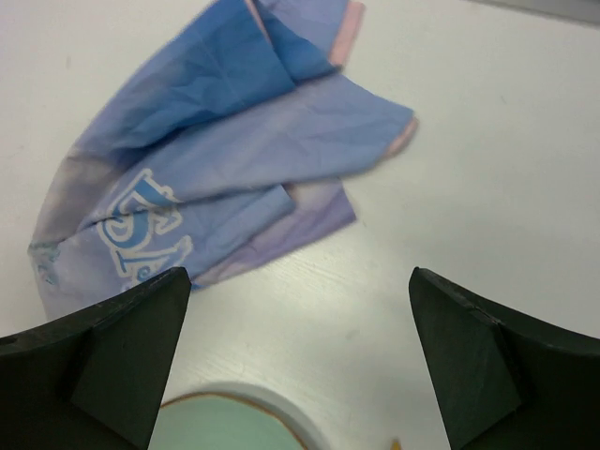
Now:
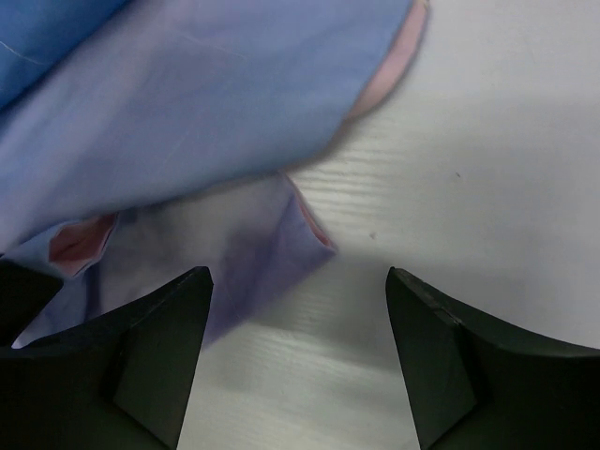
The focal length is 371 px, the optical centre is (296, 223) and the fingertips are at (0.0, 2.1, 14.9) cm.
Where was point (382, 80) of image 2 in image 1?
[394, 145]
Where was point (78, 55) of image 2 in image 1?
[254, 109]
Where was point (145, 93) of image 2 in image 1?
[288, 131]
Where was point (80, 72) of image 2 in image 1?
[254, 116]
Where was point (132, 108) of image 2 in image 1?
[281, 137]
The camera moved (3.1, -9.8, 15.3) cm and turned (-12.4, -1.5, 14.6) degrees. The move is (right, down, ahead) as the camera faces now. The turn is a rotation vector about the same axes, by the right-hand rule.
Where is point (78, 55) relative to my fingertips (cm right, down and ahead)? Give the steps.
Same point in image 1: (254, 109)
Lens distortion: small
With the camera's turn undone = (254, 109) rotated by (12.4, 1.5, -14.6) degrees = (220, 30)
Disparity in x = 220 − 78 = 142 px
Pixels from centre = 220 − 296 = -76 px
Depth = (focal length × move right − pixels from centre × move ahead) / disparity = (371 × 3.1 − (-76) × 15.3) / 142 = (1150.1 − (-1162.8)) / 142 = 2312.9 / 142 = 16.3 cm
Right of the camera ≈ -9.7 cm
Down from the camera ≈ -7.5 cm
Offset = (right, down, depth) − fingertips = (-9.7, -7.5, 16.3) − (0.0, 2.1, 14.9) = (-9.7, -9.6, 1.4) cm
Between the fingers? no
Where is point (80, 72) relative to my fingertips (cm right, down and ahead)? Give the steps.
Same point in image 1: (254, 116)
Lens distortion: small
With the camera's turn undone = (254, 116) rotated by (12.4, 1.5, -14.6) degrees = (222, 38)
Disparity in x = 222 − 80 = 142 px
Pixels from centre = 222 − 296 = -74 px
Depth = (focal length × move right − pixels from centre × move ahead) / disparity = (371 × 3.1 − (-74) × 15.3) / 142 = (1150.1 − (-1132.2)) / 142 = 2282.3 / 142 = 16.1 cm
Right of the camera ≈ -9.5 cm
Down from the camera ≈ -6.7 cm
Offset = (right, down, depth) − fingertips = (-9.5, -6.7, 16.1) − (0.0, 2.1, 14.9) = (-9.5, -8.8, 1.2) cm
Between the fingers? no
